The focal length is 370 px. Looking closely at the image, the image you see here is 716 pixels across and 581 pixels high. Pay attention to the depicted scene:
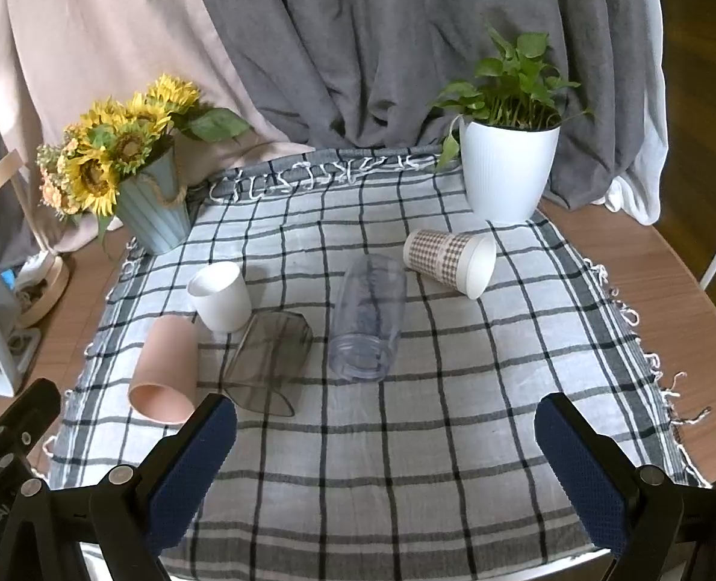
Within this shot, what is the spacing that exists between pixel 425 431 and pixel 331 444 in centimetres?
8.8

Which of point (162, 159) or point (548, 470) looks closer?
point (548, 470)

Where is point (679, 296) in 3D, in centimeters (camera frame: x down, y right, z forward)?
(0.9, 44.2, 37.0)

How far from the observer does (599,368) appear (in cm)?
32.5

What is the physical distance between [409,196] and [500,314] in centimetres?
27.2

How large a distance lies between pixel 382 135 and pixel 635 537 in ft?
2.191

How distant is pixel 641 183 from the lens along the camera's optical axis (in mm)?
466

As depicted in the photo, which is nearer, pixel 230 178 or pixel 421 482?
pixel 421 482

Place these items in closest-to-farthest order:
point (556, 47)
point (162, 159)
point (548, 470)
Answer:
point (548, 470) < point (556, 47) < point (162, 159)

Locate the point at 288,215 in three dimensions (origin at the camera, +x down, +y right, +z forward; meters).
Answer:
(-0.124, -0.115, 0.594)

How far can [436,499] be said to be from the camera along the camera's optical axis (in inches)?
10.73

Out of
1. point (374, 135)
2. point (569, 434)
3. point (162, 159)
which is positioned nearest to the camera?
point (569, 434)

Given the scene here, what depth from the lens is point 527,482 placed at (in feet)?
0.873

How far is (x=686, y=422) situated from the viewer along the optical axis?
256mm

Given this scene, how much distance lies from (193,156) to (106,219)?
9.18 inches

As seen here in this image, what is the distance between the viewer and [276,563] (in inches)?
9.68

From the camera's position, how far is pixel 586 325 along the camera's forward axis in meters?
0.364

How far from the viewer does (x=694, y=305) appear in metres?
0.354

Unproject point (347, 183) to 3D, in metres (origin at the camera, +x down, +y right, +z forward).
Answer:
(-0.188, -0.019, 0.633)

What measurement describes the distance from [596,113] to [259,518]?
63.5 cm

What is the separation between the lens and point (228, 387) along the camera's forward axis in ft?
1.252

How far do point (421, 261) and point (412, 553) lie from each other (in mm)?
309
